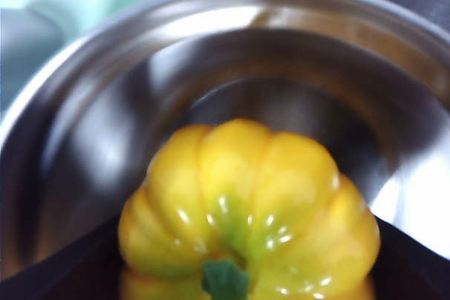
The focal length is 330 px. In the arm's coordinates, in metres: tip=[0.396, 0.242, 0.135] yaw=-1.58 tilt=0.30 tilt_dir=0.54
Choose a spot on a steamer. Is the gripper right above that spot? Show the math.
Steamer: pixel (245, 49)
Where the gripper would land: (246, 216)
Offset right in the picture ≈ -0.003 m
Offset up in the picture ≈ 0.061 m
Picture right, in the arm's axes = (cos(yaw), sin(yaw)) = (cos(-1.58), sin(-1.58)) = (-0.009, -1.000)
Picture up, in the arm's axes = (-sin(yaw), cos(yaw)) = (1.000, -0.009)
Move = offset right × picture right + offset up × picture up = -0.003 × (-0.009, -1.000) + 0.061 × (1.000, -0.009) = (0.061, 0.002) m
Target = tip + move = (0.396, 0.242) + (0.061, 0.002) = (0.457, 0.244) m
Length of the move = √(0.061² + 0.002²) = 0.061 m
Lined up (within 0.02 m)? 0.061 ≥ 0.02, so no
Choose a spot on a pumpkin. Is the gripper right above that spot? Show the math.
Pumpkin: pixel (249, 212)
Where the gripper would land: (246, 216)
Offset right in the picture ≈ 0.007 m
Offset up in the picture ≈ 0.016 m
Picture right, in the arm's axes = (cos(yaw), sin(yaw)) = (cos(-1.58), sin(-1.58)) = (-0.009, -1.000)
Picture up, in the arm's axes = (-sin(yaw), cos(yaw)) = (1.000, -0.009)
Move = offset right × picture right + offset up × picture up = 0.007 × (-0.009, -1.000) + 0.016 × (1.000, -0.009) = (0.016, -0.007) m
Target = tip + move = (0.396, 0.242) + (0.016, -0.007) = (0.412, 0.235) m
Length of the move = √(0.016² + (-0.007)²) = 0.017 m
Lined up (within 0.02 m)? 0.017 < 0.02, so yes
